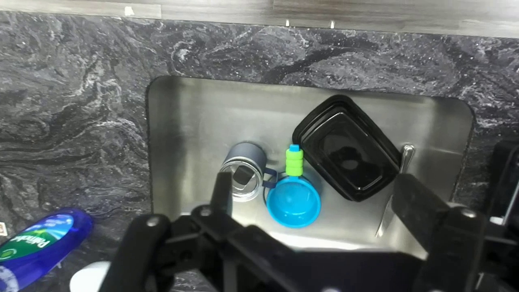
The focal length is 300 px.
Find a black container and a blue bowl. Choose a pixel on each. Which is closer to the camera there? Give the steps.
Black container: pixel (352, 154), depth ≈ 58.9 cm
Blue bowl: pixel (292, 199), depth ≈ 69.0 cm
Comparison: 58.9 < 69.0
Closer to the camera: black container
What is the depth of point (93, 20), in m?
0.498
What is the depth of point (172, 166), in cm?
67.6
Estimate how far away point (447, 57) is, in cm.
42.9
